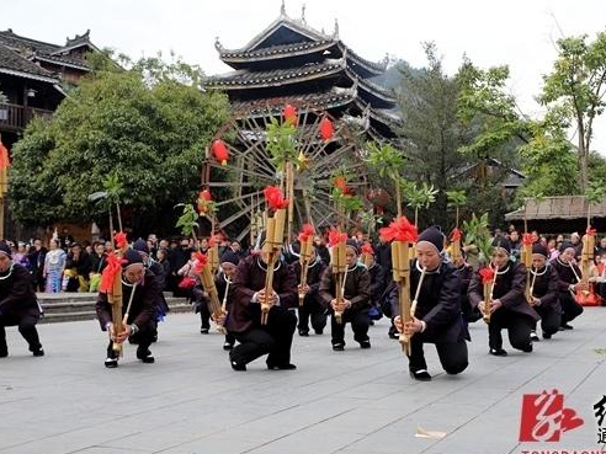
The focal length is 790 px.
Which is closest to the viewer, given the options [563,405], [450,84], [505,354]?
[563,405]

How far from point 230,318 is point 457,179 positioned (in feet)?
62.3

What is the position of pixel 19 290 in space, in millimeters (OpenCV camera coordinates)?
(-2998, 677, 8458)

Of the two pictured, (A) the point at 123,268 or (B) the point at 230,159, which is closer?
(A) the point at 123,268

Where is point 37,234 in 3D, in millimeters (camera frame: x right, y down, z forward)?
(-8638, 241, 26051)

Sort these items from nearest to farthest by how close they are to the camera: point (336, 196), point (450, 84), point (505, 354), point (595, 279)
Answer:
1. point (505, 354)
2. point (336, 196)
3. point (595, 279)
4. point (450, 84)

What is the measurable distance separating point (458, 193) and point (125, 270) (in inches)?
177

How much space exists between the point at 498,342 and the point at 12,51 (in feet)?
78.6

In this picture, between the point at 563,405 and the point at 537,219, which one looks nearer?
the point at 563,405

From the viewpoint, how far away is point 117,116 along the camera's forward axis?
841 inches

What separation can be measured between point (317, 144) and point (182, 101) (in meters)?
5.05

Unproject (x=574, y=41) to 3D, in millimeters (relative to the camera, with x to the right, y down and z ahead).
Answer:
(7809, -5349, 22594)

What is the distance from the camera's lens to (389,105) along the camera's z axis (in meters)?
35.6

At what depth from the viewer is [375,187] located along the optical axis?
2339 cm

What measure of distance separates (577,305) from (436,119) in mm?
14936

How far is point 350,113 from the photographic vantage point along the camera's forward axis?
3091 centimetres

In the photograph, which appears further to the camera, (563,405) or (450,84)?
(450,84)

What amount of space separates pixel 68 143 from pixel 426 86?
11463 millimetres

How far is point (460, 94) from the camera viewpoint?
24921mm

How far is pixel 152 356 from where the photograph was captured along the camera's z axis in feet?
28.0

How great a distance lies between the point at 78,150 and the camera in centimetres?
2145

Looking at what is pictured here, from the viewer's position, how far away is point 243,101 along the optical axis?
33.3 m

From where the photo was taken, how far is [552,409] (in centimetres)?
483
